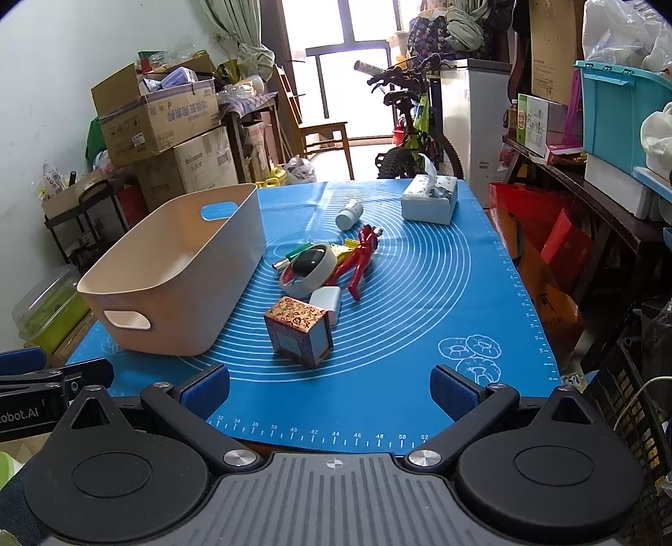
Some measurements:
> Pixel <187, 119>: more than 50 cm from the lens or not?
yes
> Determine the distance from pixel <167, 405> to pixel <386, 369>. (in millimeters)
260
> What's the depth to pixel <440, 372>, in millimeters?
125
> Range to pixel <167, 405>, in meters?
0.077
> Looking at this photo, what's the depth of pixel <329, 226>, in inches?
22.9
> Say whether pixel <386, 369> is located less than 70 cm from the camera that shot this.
yes
